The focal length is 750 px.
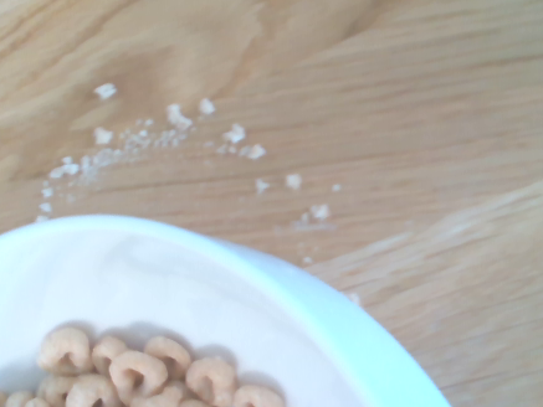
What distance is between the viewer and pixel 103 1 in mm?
209

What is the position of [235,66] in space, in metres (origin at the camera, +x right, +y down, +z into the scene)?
(-0.009, -0.036, 0.195)

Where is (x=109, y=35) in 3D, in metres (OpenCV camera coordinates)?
(-0.044, -0.046, 0.207)

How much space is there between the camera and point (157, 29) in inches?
7.99

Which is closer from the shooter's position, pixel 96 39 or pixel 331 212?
pixel 331 212

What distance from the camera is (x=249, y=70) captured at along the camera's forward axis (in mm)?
194

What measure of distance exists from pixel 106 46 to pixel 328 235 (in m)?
0.08

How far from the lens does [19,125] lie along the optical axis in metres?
0.21

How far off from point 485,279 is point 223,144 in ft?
0.24

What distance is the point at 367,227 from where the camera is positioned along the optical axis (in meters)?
0.18

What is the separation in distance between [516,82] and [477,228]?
3.5 centimetres

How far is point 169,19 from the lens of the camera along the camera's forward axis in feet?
0.66

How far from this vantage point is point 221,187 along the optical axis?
193 millimetres

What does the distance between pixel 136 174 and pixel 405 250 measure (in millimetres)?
74

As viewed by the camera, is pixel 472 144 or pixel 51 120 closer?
pixel 472 144

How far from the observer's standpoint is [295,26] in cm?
19.1

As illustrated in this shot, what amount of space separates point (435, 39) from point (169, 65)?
6.9 centimetres

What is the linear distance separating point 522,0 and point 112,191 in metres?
0.11

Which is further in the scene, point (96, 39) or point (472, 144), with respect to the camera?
point (96, 39)

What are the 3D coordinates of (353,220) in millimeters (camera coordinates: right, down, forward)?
(20, 4, 182)

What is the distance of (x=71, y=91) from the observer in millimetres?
208
